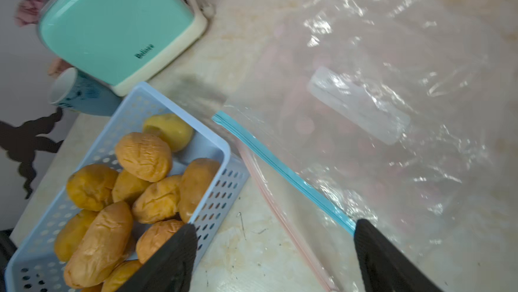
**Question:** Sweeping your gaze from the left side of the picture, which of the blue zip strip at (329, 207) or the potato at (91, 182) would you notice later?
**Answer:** The blue zip strip.

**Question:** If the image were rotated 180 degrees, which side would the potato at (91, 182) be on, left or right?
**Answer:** Right.

